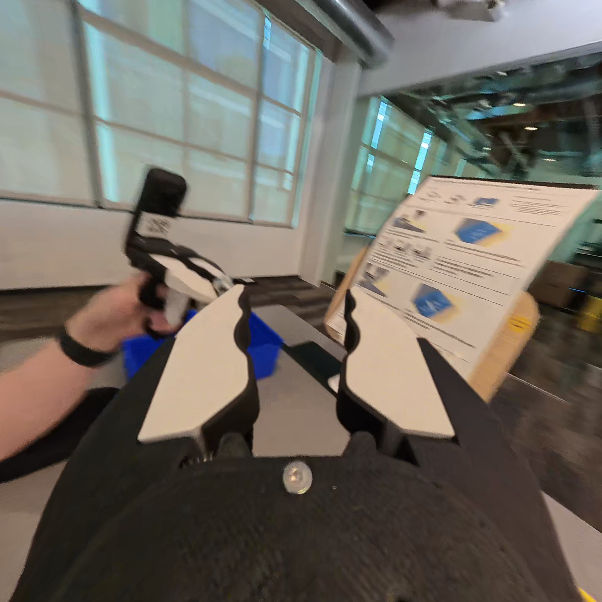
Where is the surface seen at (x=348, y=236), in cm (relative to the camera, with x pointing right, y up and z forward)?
(82.8, 112.8, 440.2)

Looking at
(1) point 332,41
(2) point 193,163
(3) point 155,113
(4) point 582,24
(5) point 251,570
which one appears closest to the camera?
(5) point 251,570

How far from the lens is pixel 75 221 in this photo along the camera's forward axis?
218.8cm

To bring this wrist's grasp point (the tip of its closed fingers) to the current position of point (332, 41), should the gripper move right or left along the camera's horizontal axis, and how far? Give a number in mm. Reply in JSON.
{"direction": "right", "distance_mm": 366}

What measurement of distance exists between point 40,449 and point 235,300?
1.541ft

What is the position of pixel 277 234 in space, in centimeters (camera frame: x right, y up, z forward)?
(-32.8, 93.5, 354.6)

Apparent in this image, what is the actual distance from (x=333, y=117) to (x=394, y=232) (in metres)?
3.43

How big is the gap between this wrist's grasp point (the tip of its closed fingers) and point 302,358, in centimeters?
58.5

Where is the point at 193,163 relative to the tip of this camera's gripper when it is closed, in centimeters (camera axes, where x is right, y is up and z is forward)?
(-112.4, 143.5, 250.9)

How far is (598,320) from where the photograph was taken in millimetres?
3956

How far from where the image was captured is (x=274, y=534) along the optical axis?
43 millimetres

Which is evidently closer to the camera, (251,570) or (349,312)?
(251,570)

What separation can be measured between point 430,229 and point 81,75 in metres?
2.92

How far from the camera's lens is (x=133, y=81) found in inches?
84.47

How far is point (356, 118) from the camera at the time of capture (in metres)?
3.21

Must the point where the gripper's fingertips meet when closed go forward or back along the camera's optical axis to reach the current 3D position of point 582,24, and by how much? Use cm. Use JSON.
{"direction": "forward", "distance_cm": 155.2}

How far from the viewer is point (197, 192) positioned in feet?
9.10

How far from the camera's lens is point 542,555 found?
0.04 meters

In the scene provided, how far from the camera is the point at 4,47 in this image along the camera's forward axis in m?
1.71

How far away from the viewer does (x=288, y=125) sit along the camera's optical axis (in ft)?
10.24

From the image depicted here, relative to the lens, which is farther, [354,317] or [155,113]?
[155,113]

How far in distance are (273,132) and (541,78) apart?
9.461ft

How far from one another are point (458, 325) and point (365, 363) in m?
0.41

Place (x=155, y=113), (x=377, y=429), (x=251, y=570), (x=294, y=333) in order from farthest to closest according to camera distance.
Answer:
(x=155, y=113) → (x=294, y=333) → (x=377, y=429) → (x=251, y=570)

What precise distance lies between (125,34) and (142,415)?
321.3cm

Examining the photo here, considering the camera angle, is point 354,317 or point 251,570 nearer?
point 251,570

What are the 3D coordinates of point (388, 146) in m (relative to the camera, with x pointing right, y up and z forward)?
(1.492, 2.634, 4.317)
